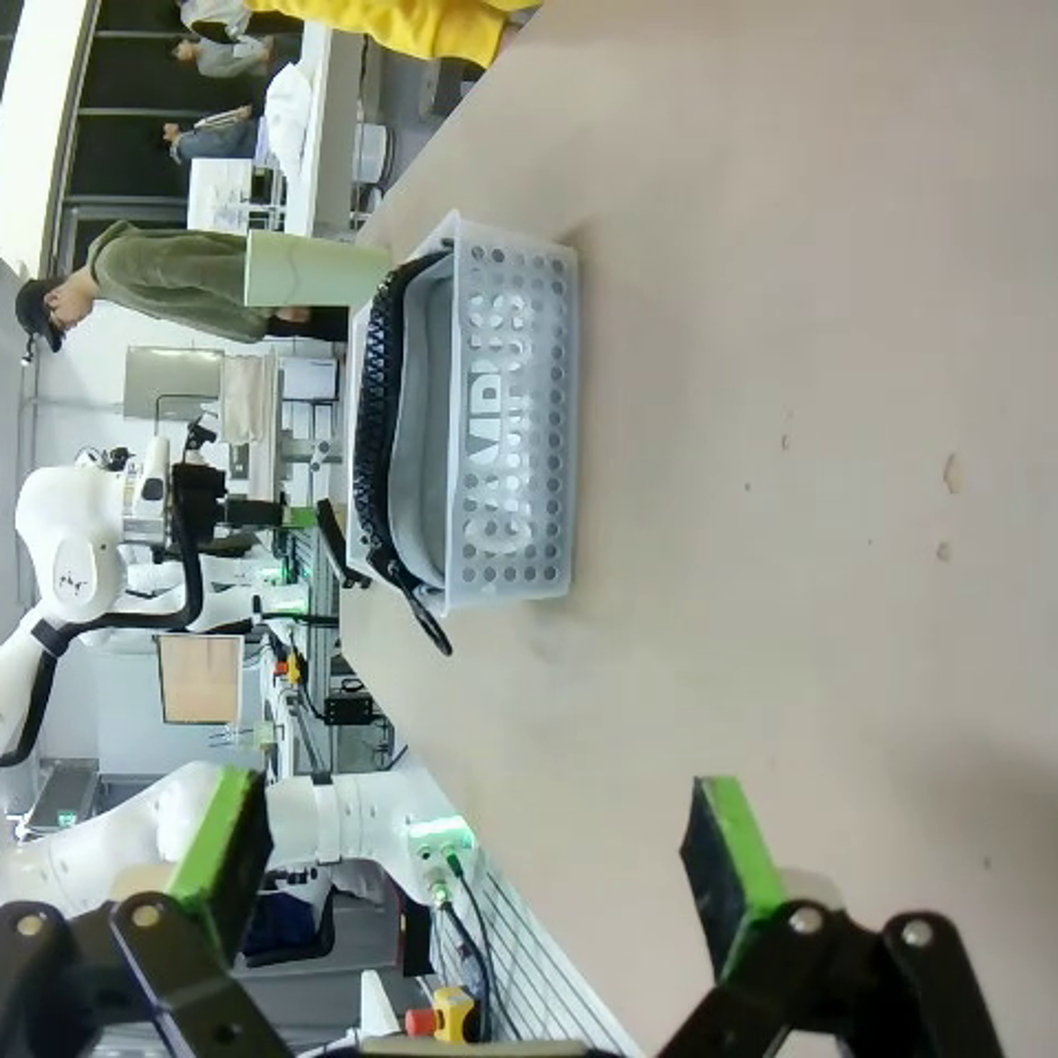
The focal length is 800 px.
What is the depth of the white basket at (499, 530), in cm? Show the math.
True span ≈ 20.1 cm
Opposite edges: (486, 225), (486, 602)
Apparent span = 602 - 225 = 377 px
Depth = focal length · true span / apparent span = 800 · 20.1 / 377 = 42.7 cm
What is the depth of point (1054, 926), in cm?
14.3
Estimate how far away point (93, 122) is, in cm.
435.9
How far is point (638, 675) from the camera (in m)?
0.365
